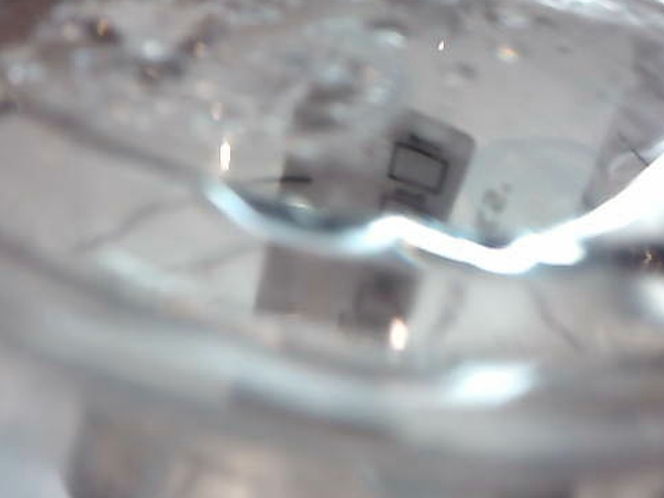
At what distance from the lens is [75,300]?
0.632 feet

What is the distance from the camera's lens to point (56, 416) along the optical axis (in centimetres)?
16.1

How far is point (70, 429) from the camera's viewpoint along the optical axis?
158mm

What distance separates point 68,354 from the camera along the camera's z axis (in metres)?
0.177

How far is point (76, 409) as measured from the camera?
0.163 m
